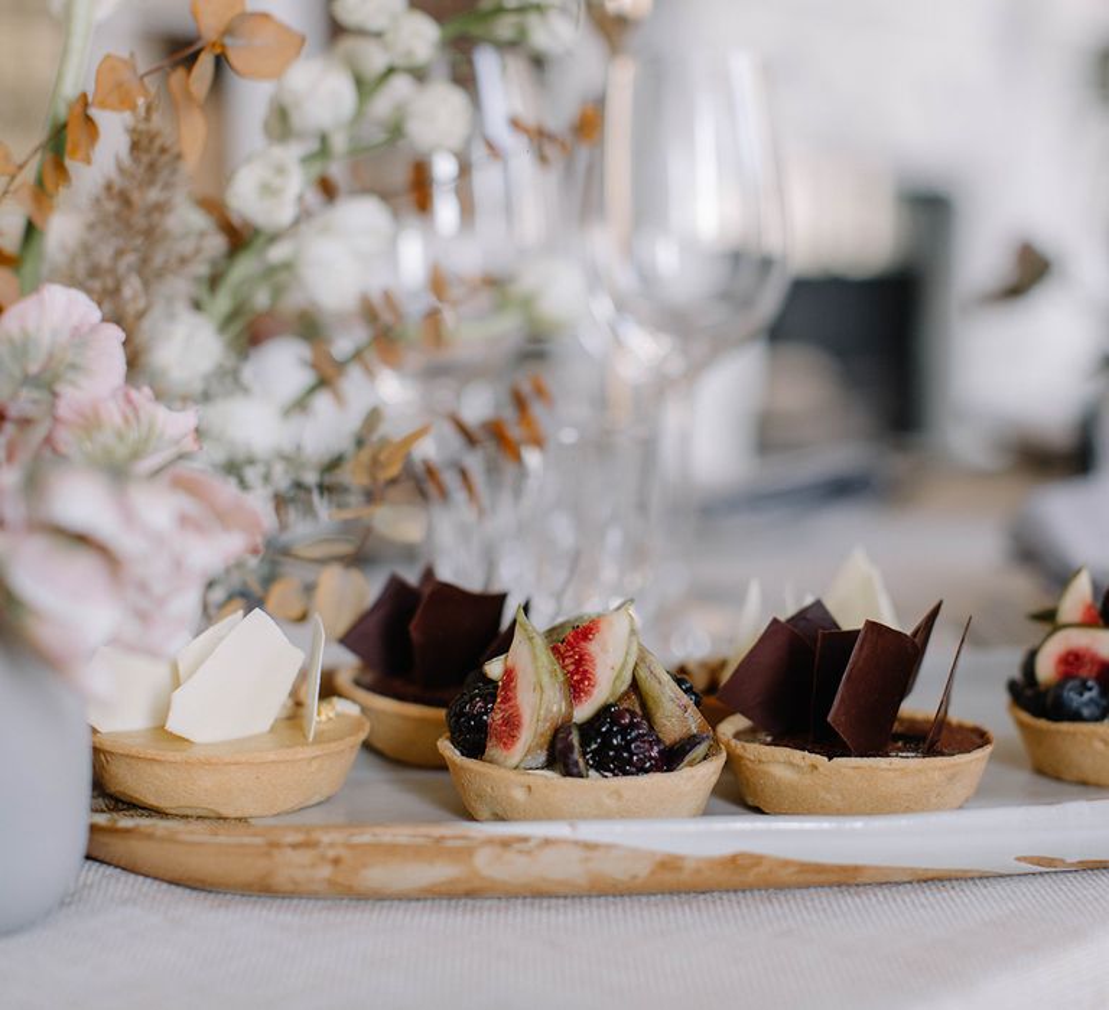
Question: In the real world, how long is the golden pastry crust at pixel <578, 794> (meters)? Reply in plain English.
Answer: 0.068 m or so.

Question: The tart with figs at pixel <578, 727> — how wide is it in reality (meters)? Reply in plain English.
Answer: Maybe 0.071 m.

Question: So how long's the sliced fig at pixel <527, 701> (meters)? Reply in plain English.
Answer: It's 0.042 m long.

